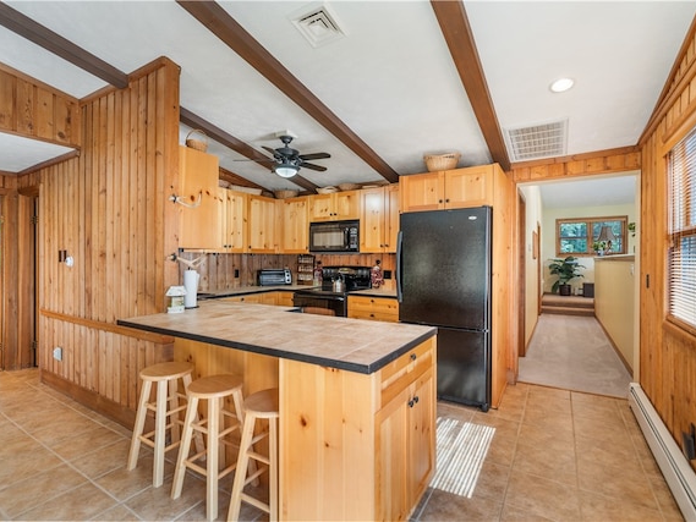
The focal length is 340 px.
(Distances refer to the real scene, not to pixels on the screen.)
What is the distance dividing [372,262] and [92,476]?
3.40m

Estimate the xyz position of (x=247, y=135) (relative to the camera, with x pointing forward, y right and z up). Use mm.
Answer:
(3474, -1009, 1267)

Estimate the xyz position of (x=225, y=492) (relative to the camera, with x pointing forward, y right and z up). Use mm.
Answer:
(1911, -676, -1278)

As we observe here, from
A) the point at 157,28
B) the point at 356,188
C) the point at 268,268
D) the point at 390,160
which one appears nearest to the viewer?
the point at 157,28

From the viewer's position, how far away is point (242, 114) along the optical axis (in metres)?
3.08

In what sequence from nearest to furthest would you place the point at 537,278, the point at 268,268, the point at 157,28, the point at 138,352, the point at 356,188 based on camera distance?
the point at 157,28 → the point at 138,352 → the point at 356,188 → the point at 268,268 → the point at 537,278

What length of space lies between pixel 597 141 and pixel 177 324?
350cm

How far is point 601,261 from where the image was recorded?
6.22 metres

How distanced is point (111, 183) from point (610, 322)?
6621 millimetres

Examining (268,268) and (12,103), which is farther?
(268,268)

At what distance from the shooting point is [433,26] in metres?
1.92

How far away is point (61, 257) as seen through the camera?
3313 mm

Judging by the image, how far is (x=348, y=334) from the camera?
171cm

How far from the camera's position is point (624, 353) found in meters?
4.21

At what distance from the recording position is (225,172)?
457 centimetres

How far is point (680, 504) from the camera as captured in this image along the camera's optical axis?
5.75 ft

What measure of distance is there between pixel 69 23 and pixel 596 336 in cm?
729

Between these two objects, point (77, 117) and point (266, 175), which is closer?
point (77, 117)

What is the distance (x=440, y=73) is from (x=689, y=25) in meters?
1.24

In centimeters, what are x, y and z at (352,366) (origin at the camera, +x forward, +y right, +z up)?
(125, 2, -38)

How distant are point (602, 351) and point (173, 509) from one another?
535 cm

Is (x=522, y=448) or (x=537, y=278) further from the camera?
(x=537, y=278)

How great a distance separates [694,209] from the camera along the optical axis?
191cm
